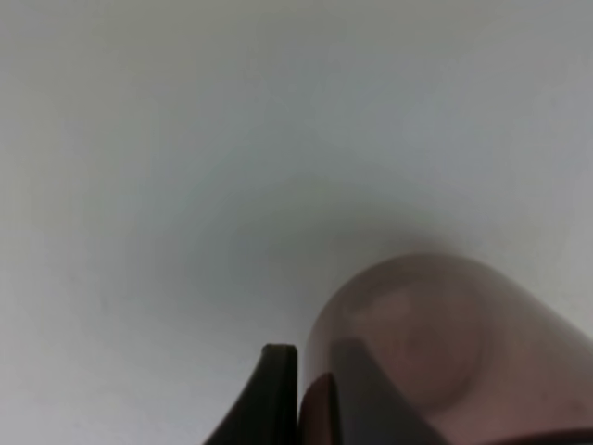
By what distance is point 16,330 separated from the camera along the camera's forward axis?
0.473 ft

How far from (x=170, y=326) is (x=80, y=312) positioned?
23 mm

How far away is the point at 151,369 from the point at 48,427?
0.030 metres

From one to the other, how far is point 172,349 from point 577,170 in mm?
118

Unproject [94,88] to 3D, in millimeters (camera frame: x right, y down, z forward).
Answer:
(-49, -32, 139)

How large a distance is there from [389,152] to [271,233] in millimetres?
37

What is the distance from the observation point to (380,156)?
0.482 ft

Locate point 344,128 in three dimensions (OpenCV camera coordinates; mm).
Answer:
(13, -23, 145)

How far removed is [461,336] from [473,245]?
27mm

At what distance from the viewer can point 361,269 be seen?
151 mm

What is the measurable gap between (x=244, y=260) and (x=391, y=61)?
6.4 cm

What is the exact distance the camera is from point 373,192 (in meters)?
0.148

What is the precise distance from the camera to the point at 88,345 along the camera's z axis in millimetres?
146

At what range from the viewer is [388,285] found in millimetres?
153

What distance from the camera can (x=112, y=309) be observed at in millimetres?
146

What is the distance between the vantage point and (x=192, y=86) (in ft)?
0.462

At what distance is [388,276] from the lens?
0.152 metres

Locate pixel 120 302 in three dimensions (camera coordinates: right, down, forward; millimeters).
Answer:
(-45, 22, 146)
